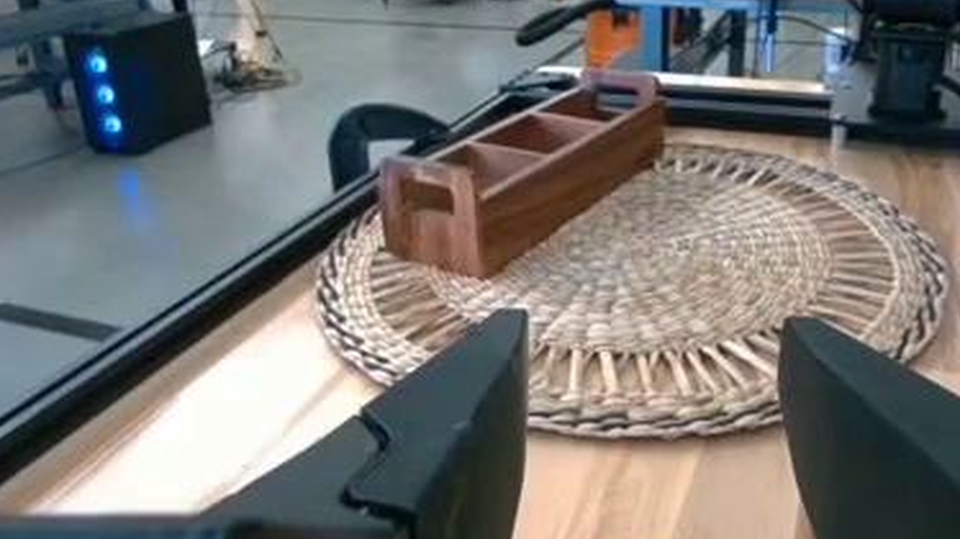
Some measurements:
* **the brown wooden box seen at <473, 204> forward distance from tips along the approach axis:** 0.345 meters
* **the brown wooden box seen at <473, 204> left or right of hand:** left
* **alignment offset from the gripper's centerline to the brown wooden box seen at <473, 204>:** left by 0.080 meters, down by 0.100 meters
